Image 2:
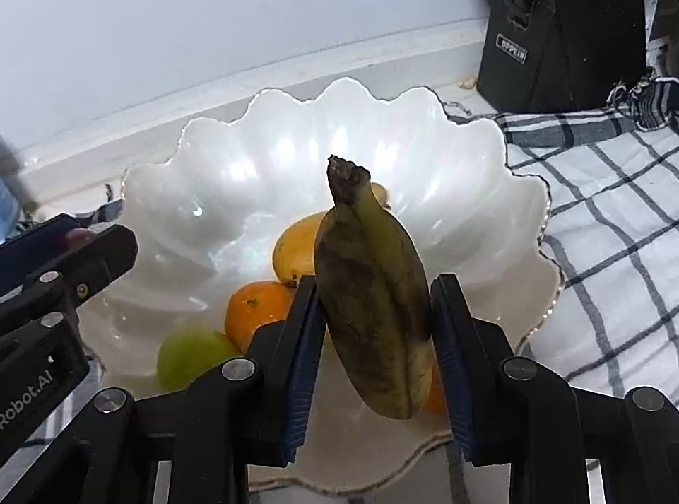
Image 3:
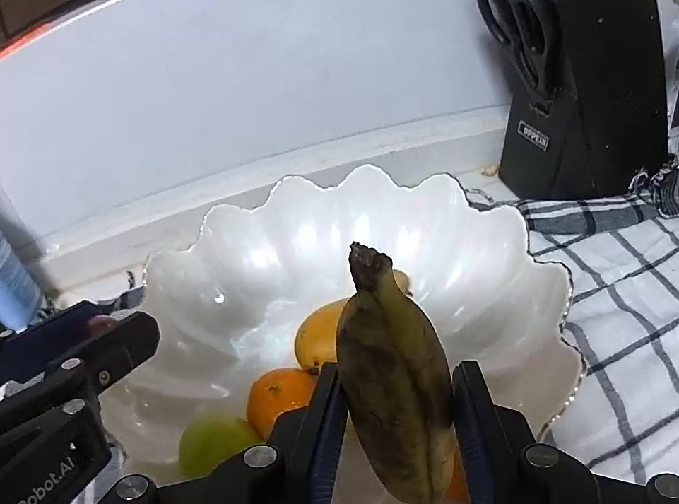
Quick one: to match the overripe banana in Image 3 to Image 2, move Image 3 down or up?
up
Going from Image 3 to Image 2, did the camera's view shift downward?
yes
